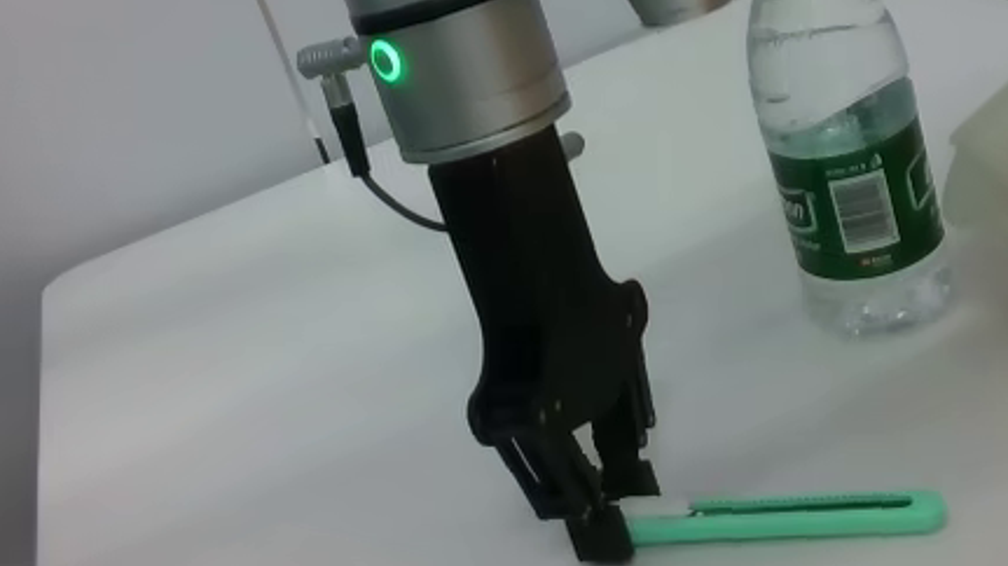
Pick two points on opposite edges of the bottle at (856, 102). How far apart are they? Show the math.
Physical size ≈ 5.9 cm
Endpoints: (761, 124), (914, 90)
Size in pixels = √((914 - 761)² + (124 - 90)²) = 157 px
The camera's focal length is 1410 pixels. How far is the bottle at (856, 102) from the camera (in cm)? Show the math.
Depth = focal length · physical size / size in pixels = 1410 · 5.9 / 157 = 53.0 cm
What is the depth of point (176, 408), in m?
0.691
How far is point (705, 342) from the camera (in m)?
0.598
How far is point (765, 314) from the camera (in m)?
0.603
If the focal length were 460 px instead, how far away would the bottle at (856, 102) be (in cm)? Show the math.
Depth = focal length · physical size / size in pixels = 460 · 5.9 / 157 = 17.3 cm
